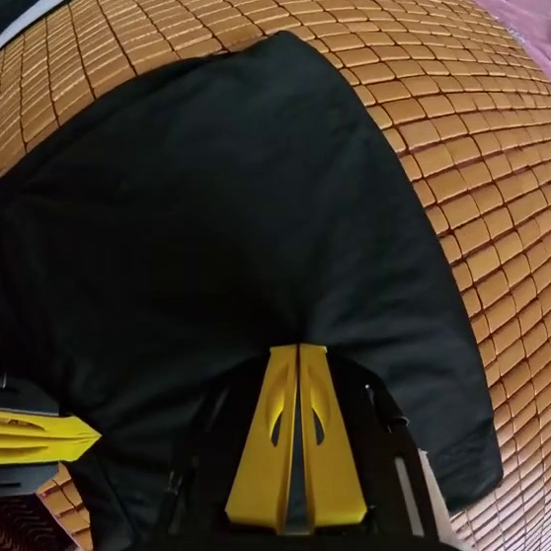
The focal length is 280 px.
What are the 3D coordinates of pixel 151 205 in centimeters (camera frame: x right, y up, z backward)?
(-7.7, 4.7, -16.8)

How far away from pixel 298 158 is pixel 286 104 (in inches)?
1.69

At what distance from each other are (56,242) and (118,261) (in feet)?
0.18

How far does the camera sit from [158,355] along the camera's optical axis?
0.520 ft

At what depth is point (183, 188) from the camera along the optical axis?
17.0cm

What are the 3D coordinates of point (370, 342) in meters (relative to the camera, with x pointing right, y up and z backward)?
(0.060, -0.040, -0.164)

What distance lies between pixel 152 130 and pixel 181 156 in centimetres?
3.0

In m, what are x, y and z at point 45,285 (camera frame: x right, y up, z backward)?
(-0.160, 0.003, -0.159)

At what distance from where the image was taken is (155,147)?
170 millimetres

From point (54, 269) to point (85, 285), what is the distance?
3.0cm

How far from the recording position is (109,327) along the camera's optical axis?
0.16m

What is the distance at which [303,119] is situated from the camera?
17.6 cm

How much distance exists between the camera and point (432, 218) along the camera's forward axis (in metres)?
0.18

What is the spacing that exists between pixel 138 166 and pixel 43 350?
0.462ft

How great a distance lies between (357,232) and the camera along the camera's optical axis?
17.2cm

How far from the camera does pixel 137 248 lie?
0.542 feet

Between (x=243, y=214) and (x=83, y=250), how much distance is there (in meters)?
0.11

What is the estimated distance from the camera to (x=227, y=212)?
0.17 meters
